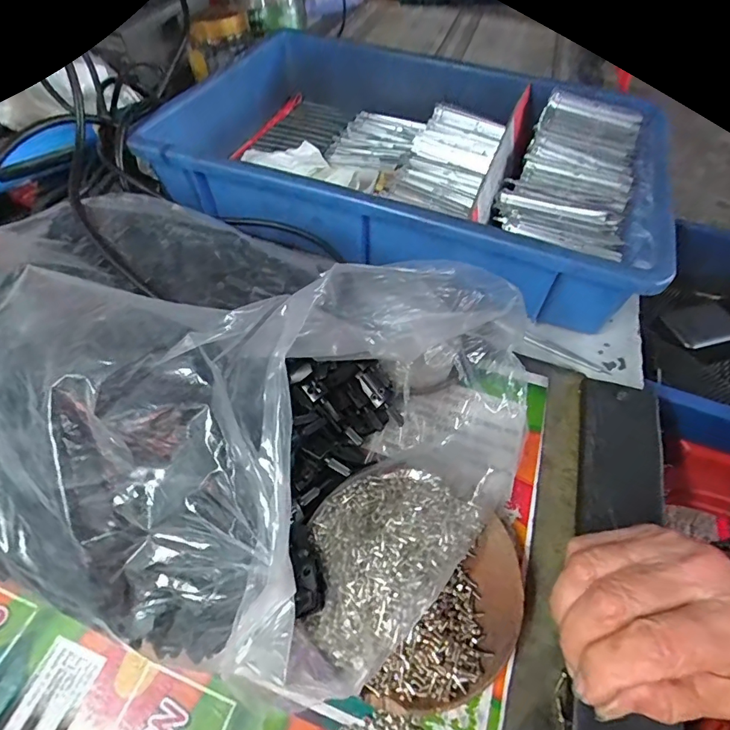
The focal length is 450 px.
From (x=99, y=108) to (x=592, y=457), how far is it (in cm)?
49.1

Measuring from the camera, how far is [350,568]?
22.5 cm

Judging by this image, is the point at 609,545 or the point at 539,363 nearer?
the point at 609,545

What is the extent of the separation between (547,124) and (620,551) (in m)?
0.418

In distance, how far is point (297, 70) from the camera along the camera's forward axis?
552 millimetres

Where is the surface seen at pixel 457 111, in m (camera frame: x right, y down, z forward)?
(0.103, -0.284, 0.506)

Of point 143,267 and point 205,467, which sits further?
point 143,267

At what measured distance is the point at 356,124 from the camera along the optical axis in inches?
21.43

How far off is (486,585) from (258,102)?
0.534 m

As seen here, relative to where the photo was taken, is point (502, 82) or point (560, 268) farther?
point (502, 82)

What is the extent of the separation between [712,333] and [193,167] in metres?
0.536

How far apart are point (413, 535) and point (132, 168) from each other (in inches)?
17.26

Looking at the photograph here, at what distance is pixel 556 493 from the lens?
0.928 feet

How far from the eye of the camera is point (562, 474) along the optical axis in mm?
291

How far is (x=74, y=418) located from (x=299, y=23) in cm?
58.7

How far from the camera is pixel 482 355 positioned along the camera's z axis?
0.929ft

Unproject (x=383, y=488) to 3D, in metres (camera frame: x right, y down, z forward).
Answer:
(0.011, 0.071, 0.261)

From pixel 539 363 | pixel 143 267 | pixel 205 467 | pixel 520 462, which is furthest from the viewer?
pixel 539 363

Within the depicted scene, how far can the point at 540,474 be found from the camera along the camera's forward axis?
0.290 meters

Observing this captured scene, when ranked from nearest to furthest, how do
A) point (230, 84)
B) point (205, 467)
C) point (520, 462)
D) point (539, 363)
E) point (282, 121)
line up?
point (205, 467) → point (520, 462) → point (539, 363) → point (230, 84) → point (282, 121)

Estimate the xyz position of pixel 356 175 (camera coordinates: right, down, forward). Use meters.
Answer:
(-0.009, -0.188, 0.448)

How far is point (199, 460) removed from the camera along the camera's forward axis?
172 mm

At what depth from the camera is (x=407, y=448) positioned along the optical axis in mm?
297
